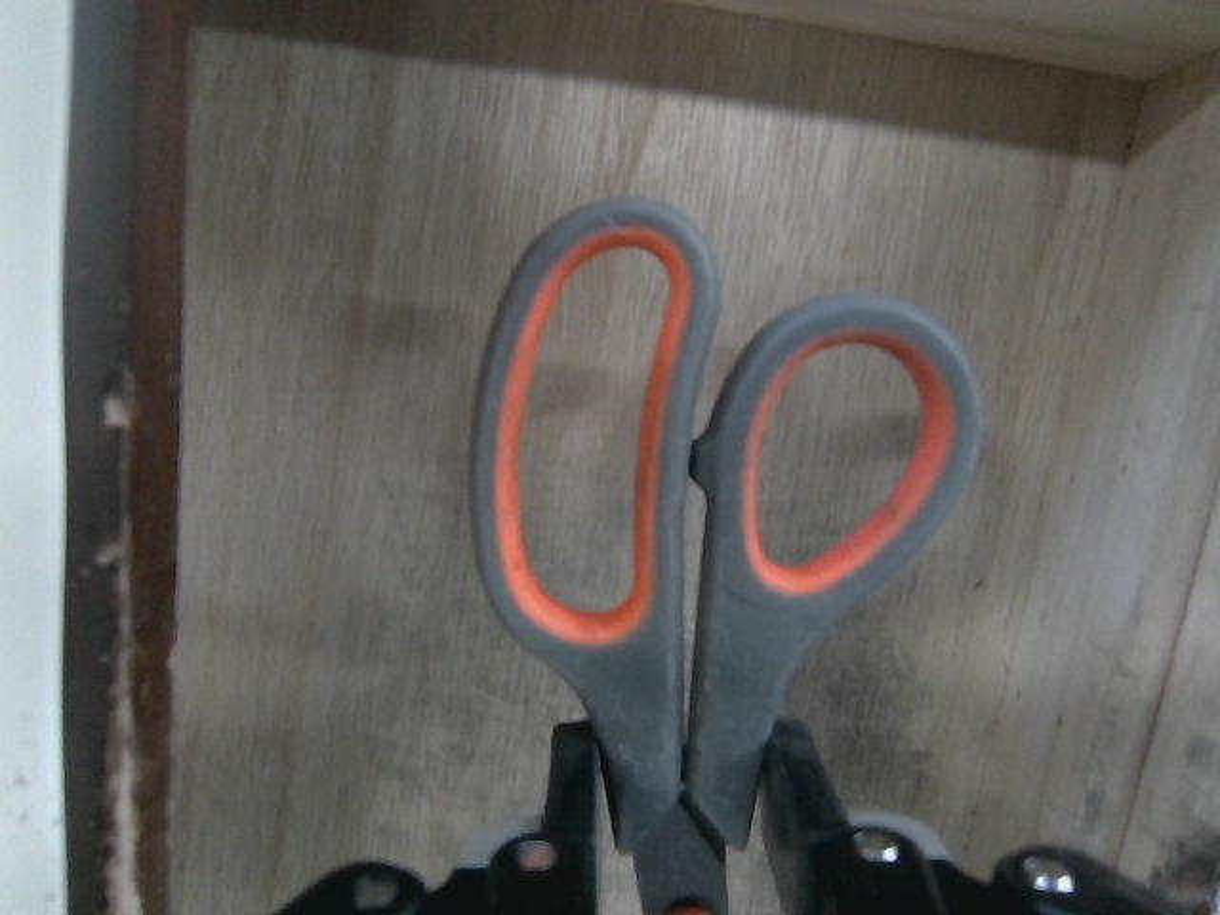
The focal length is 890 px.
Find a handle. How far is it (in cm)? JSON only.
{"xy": [620, 652], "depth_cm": 13.6}
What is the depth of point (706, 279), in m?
0.137
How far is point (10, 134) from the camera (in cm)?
10.1
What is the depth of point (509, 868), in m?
0.111
